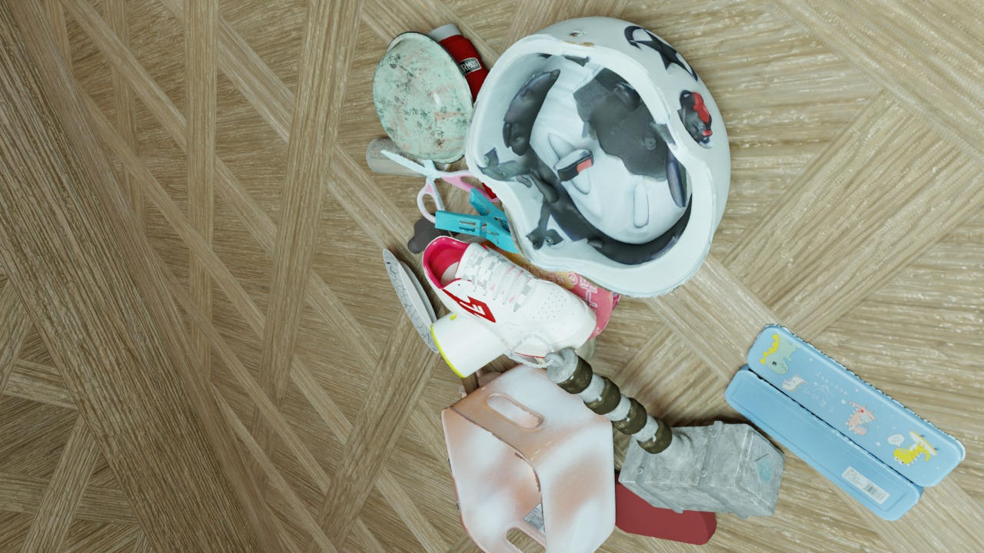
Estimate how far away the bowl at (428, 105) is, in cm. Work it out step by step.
Edge pixels: (420, 33), (420, 160)
Real size across the view ≈ 14.7 cm
Size in pixels = 160 − 33 = 127 px
Focal length ≈ 710 px
Depth = focal length × real size / size in pixels = 710 × 14.7 / 127 = 82.2 cm
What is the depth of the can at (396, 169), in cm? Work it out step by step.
Edge pixels: (374, 138), (444, 169)
Real size across the view ≈ 11.0 cm
Size in pixels = √((444 − 374)² + (169 − 138)²) = 77 px
Depth = focal length × real size / size in pixels = 710 × 11.0 / 77 = 101.4 cm
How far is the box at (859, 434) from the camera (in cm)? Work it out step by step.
Edge pixels: (748, 352), (943, 479)
Real size across the view ≈ 23.8 cm
Size in pixels = √((943 − 748)² + (479 − 352)²) = 233 px
Depth = focal length × real size / size in pixels = 710 × 23.8 / 233 = 72.5 cm
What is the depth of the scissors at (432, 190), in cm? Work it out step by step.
Edge pixels: (384, 149), (439, 210)
Real size across the view ≈ 11.1 cm
Size in pixels = √((439 − 384)² + (210 − 149)²) = 82 px
Depth = focal length × real size / size in pixels = 710 × 11.1 / 82 = 96.1 cm
